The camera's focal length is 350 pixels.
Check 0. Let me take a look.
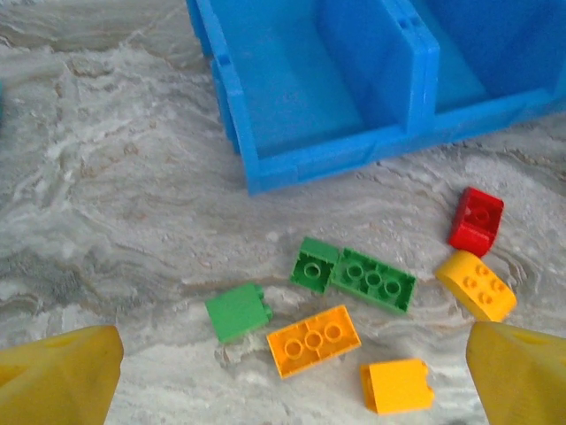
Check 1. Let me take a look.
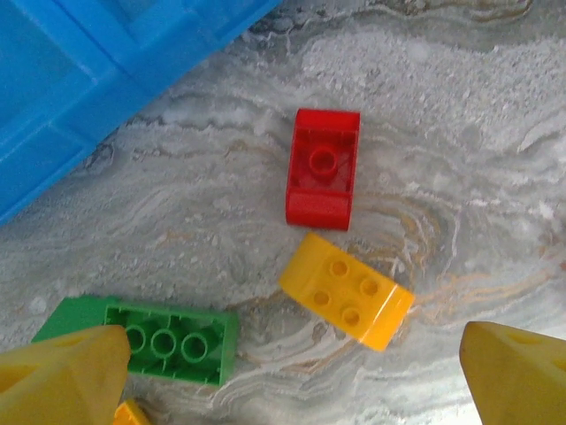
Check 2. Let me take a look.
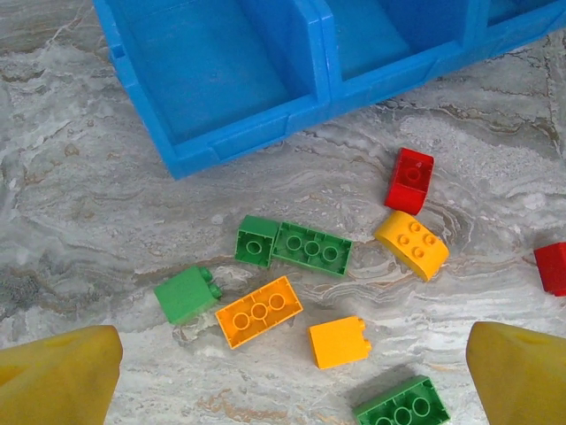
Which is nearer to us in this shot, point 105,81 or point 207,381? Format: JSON {"result": "point 207,381"}
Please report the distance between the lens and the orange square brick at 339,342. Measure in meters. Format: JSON {"result_m": 0.262}
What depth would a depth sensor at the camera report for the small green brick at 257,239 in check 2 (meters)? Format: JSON {"result_m": 0.296}
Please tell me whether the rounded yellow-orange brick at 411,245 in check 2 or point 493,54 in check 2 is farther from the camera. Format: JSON {"result": "point 493,54 in check 2"}
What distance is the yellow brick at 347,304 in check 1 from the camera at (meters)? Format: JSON {"result_m": 0.160}
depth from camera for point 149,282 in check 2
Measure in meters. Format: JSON {"result_m": 0.305}
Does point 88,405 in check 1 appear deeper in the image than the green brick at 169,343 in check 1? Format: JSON {"result": false}
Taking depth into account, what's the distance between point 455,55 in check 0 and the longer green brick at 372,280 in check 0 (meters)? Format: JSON {"result_m": 0.290}
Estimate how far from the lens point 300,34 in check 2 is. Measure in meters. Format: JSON {"result_m": 0.276}
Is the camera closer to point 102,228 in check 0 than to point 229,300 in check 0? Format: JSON {"result": false}
